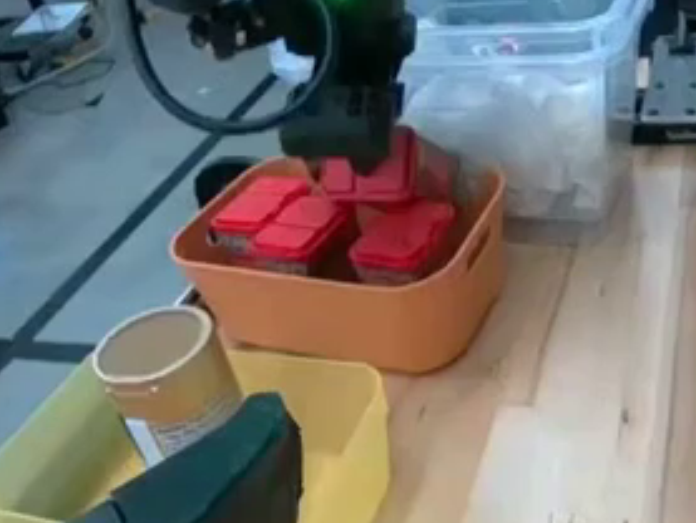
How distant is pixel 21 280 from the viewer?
2.605 m

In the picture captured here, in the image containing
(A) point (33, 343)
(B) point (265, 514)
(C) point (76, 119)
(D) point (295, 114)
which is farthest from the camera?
(C) point (76, 119)

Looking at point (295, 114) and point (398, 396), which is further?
point (398, 396)

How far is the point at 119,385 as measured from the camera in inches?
15.32

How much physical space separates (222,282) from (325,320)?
0.072 m

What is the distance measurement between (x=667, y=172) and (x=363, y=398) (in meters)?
0.366

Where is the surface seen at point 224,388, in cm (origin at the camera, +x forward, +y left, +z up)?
(41.6, 6.0, -6.4)

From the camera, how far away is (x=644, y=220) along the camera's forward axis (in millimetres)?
602

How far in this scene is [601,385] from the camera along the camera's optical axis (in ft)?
1.545

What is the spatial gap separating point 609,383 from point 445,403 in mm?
99

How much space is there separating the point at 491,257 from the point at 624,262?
0.338 feet

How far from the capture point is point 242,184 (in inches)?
24.14

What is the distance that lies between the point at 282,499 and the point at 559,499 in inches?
13.88

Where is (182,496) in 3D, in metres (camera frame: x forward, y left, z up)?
(0.076, 0.015, -0.022)

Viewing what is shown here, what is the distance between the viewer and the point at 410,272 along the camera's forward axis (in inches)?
19.43

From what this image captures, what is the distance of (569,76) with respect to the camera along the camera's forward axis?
539 mm

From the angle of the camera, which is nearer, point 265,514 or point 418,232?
point 265,514

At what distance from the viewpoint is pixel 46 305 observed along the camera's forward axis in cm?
243.4

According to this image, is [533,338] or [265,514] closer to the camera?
[265,514]

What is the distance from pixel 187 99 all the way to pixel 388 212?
127.25 inches

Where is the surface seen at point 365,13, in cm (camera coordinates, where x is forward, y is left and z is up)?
(41.9, -1.0, 12.5)

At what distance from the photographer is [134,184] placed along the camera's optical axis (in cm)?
303.5

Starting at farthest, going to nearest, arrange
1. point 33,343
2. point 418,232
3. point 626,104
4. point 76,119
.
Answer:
1. point 76,119
2. point 33,343
3. point 626,104
4. point 418,232
